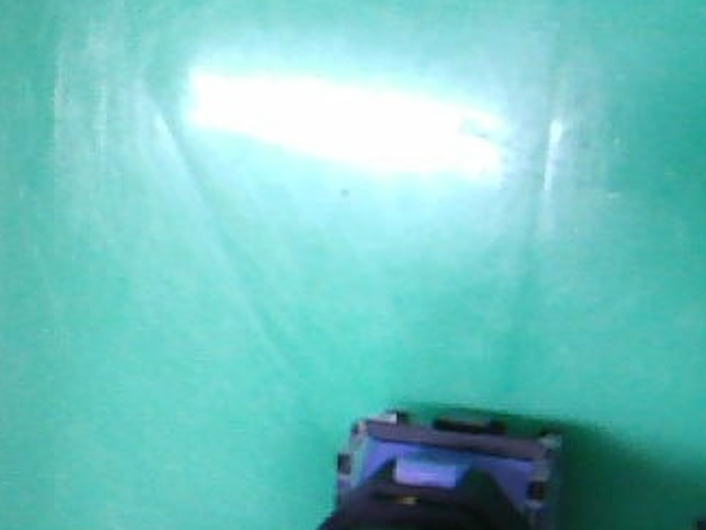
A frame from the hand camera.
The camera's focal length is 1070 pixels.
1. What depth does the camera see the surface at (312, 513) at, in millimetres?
179 millimetres
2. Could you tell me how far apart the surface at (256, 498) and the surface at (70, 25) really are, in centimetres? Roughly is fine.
9 centimetres
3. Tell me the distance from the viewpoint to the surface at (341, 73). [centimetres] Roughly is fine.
17 centimetres
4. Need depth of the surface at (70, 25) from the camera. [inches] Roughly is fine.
7 inches
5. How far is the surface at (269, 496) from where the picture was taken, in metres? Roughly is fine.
0.18 metres
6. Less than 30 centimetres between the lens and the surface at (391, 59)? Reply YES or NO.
YES
